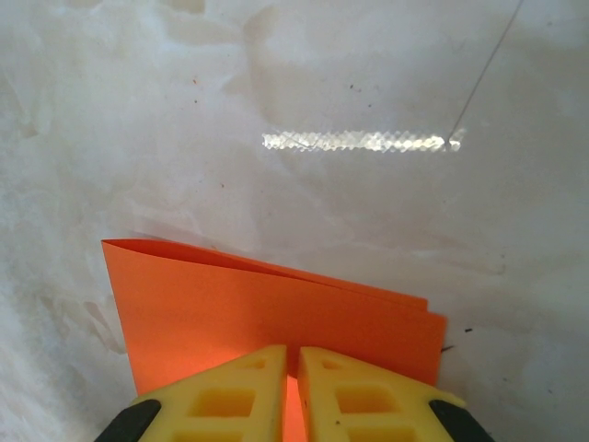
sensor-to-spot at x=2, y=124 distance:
13.6 cm
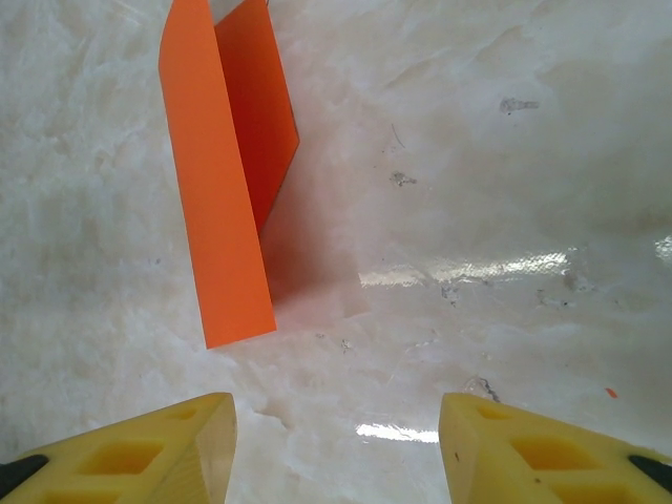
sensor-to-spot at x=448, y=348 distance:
17.1 cm
